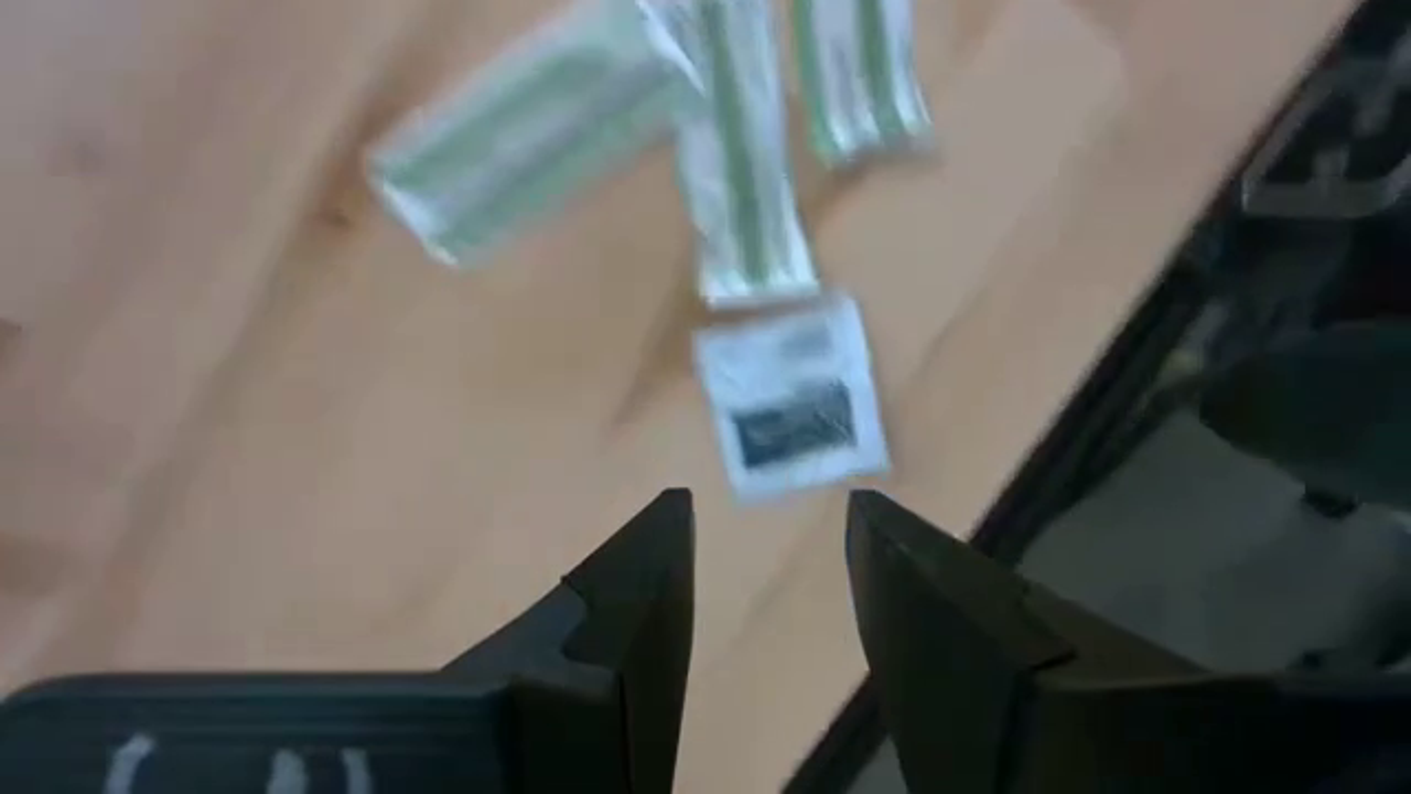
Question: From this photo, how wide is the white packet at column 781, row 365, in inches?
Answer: ~2.1 inches

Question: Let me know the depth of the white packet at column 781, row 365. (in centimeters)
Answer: ~22.6 centimeters

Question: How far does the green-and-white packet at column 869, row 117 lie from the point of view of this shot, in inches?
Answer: ~8.5 inches

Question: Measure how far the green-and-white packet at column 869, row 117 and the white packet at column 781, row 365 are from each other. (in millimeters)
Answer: ~79 millimeters

